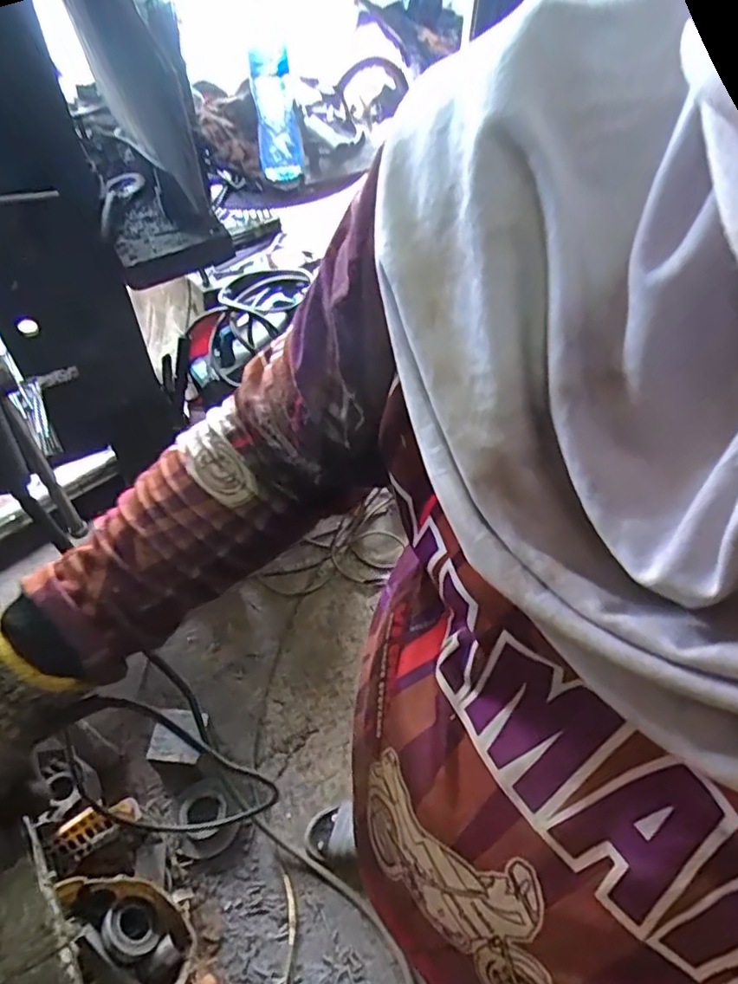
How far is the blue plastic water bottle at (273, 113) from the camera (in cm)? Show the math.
Endpoints: (267, 42), (287, 184)
Physical span ≈ 25.3 cm
Span in pixels = sqrt((287 - 267)^2 + (184 - 42)^2) = 143 px
Focal length ≈ 600 px
Distance = focal length * physical span / span in pixels = 600 * 25.3 / 143 = 106.2 cm
